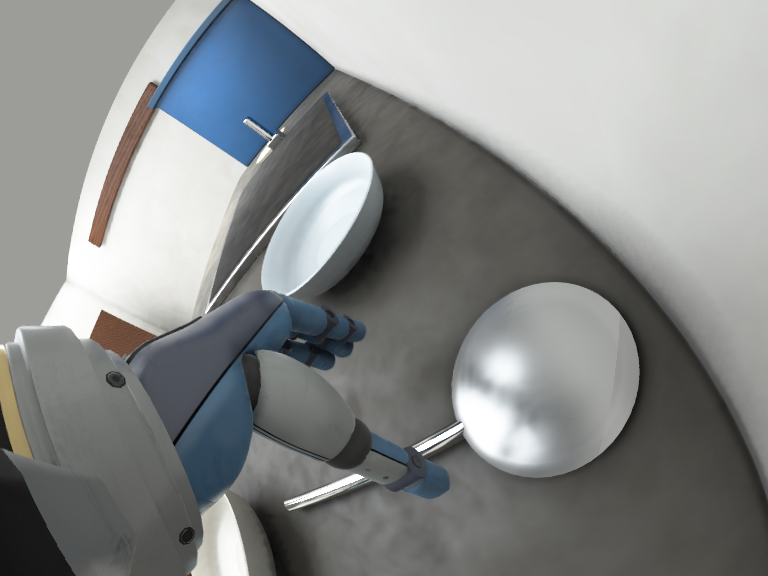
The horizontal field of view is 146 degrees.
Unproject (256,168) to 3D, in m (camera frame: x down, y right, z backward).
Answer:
(-0.539, -0.575, -1.202)

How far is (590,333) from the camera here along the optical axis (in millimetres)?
116

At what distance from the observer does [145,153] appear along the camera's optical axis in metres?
1.914

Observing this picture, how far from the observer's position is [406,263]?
248 millimetres

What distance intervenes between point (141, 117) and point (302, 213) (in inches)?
104.36

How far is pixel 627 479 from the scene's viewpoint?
0.084 meters

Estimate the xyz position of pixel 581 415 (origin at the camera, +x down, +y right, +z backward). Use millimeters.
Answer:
(55, 86, -103)

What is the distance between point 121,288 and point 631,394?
14.047ft

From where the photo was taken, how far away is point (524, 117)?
0.415ft

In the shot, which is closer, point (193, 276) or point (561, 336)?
point (561, 336)

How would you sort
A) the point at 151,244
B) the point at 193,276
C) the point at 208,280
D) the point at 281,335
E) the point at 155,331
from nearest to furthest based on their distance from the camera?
the point at 281,335, the point at 208,280, the point at 151,244, the point at 193,276, the point at 155,331

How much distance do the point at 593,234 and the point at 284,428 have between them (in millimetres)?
187

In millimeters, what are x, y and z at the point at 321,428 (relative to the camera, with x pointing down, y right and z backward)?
(39, -17, -76)

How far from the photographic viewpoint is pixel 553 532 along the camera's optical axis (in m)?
0.093

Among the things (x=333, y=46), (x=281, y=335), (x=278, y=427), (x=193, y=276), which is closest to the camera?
(x=278, y=427)

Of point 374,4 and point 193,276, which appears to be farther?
point 193,276

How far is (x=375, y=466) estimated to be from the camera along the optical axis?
0.088 metres

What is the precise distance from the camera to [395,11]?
0.129 meters

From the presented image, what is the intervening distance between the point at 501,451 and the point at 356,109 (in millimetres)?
654

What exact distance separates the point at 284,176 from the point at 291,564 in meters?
0.650

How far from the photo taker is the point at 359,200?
1.081 feet

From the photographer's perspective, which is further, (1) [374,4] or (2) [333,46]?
(2) [333,46]

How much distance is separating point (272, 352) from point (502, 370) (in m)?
0.111
